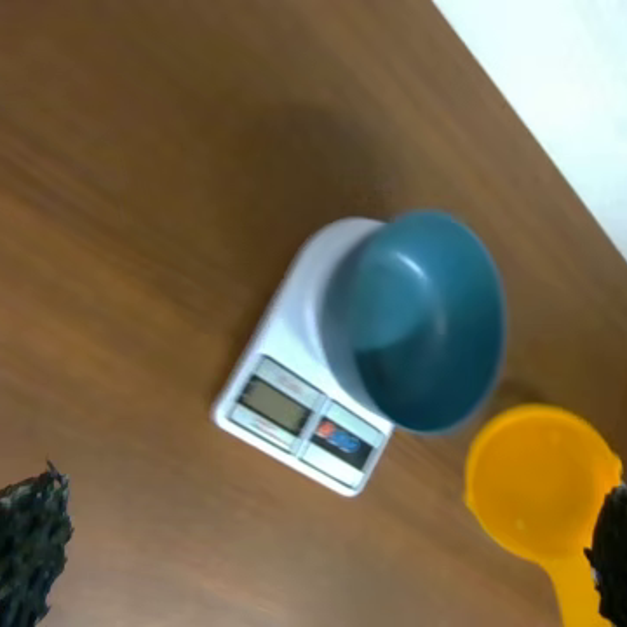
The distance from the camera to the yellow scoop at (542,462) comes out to 25.7 cm.
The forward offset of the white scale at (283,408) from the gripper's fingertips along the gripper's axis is 29.3 cm.
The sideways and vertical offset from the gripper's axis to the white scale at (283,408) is 4.5 cm to the left and 18.8 cm down.
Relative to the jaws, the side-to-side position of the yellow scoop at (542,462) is 9.3 cm to the right.
